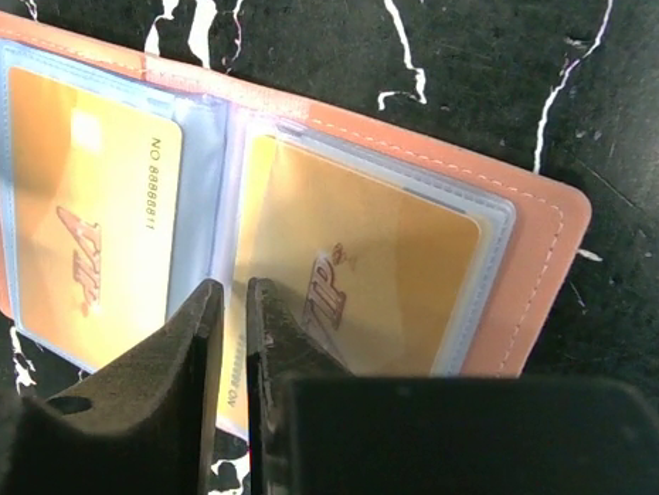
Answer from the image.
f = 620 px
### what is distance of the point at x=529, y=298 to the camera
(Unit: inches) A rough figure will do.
Around 5 inches.

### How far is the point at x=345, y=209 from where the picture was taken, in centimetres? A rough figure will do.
Around 13 centimetres.

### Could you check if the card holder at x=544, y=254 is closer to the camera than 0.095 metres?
No.

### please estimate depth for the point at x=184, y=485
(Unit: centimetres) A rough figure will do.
Around 9 centimetres.

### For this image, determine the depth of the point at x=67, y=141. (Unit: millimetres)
Around 153 millimetres.

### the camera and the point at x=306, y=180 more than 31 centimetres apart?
No.

